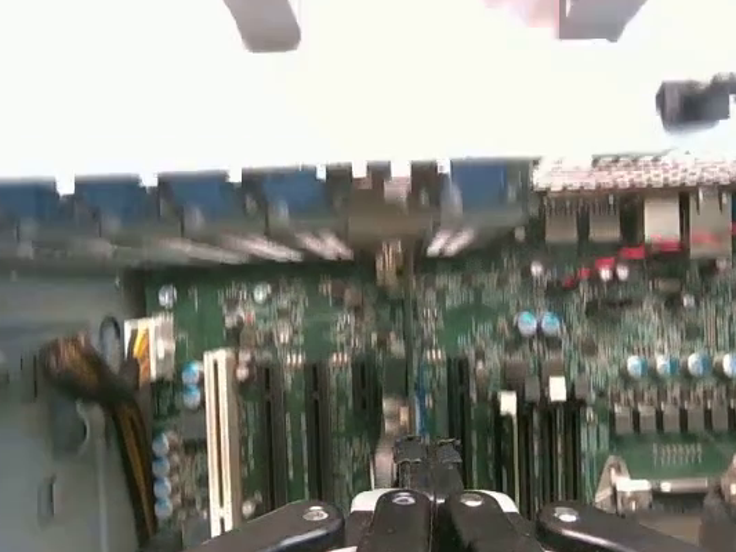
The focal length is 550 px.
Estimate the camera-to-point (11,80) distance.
Roughly 3.6 in
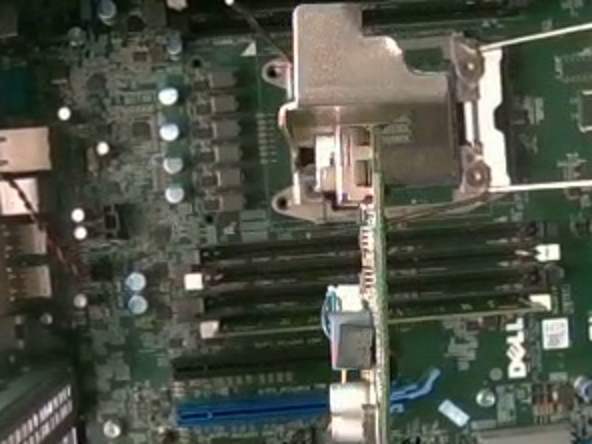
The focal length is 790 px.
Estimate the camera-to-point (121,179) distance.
Roughly 13.4 in
